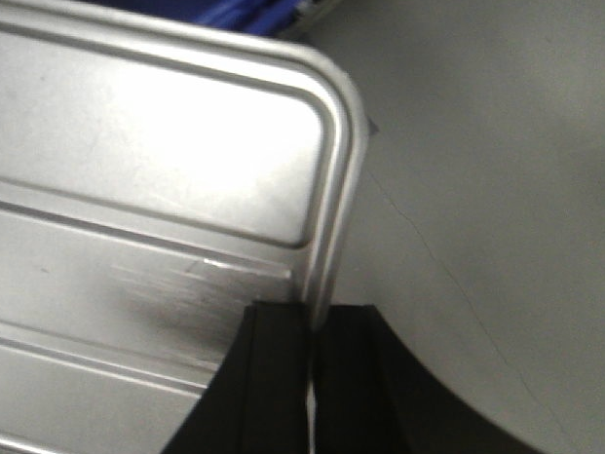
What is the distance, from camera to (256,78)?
0.103 meters

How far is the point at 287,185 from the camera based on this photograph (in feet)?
0.365

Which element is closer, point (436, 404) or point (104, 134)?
point (436, 404)

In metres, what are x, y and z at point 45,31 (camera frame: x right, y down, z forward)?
(-0.056, -0.043, 0.105)

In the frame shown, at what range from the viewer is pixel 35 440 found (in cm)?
14.5

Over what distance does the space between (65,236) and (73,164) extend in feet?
0.060

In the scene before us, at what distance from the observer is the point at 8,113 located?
0.114 meters

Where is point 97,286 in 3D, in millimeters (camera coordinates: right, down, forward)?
(-52, 15, 125)

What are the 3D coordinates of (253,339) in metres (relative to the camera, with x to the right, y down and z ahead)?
(-0.010, 0.022, 0.097)

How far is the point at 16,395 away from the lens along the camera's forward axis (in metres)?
0.140

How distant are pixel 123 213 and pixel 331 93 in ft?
0.193

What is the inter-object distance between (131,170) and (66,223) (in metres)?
0.022

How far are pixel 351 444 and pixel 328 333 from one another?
29 mm

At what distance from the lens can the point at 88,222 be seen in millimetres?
119

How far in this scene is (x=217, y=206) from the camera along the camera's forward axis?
115 mm

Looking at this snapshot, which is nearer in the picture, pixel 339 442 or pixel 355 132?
pixel 339 442

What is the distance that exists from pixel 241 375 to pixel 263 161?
0.157ft

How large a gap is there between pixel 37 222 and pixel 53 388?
0.161 feet

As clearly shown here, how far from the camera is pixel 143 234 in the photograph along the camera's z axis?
0.119 metres

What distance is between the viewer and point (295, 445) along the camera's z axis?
6.9 centimetres

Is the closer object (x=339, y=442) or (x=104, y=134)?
(x=339, y=442)
